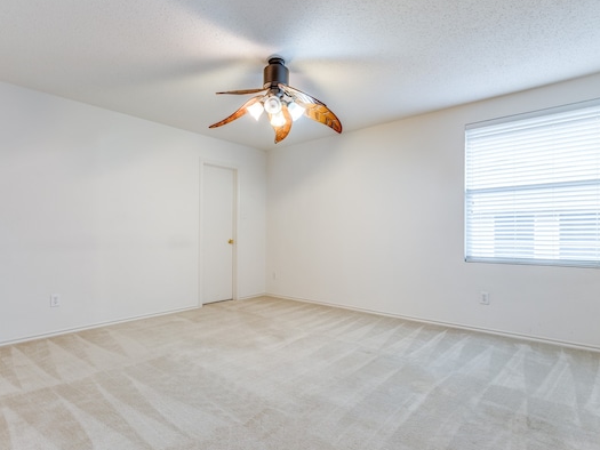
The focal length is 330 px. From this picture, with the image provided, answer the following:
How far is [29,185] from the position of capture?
324cm

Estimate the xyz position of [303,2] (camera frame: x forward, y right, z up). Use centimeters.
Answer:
(206, 2, 138)

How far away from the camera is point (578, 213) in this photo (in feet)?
10.3

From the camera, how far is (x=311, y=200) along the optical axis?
5.16 m

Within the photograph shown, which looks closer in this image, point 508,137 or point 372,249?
point 508,137

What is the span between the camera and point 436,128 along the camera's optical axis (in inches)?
156

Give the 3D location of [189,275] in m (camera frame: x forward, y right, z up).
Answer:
(4.60, -1.57, -0.72)

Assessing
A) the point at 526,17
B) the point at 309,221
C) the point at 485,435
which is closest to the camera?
the point at 485,435

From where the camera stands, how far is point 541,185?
333cm

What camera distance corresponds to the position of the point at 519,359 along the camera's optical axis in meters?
2.86

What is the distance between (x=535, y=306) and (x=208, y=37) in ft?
12.6

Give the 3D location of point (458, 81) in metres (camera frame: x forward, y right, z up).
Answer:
(3.17, 1.51, 1.36)

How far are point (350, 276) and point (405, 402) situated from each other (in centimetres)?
259

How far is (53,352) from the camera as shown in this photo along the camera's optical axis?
2.90 m

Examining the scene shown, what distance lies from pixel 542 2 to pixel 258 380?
313 cm

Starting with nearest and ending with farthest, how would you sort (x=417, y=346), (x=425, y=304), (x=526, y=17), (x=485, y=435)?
1. (x=485, y=435)
2. (x=526, y=17)
3. (x=417, y=346)
4. (x=425, y=304)

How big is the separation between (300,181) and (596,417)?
13.8ft

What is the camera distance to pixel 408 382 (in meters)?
2.42

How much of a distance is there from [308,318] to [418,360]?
5.40 ft

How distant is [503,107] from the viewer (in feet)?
11.6

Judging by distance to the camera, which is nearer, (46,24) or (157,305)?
(46,24)

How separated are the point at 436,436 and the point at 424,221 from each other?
2665mm

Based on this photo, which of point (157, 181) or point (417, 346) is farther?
point (157, 181)
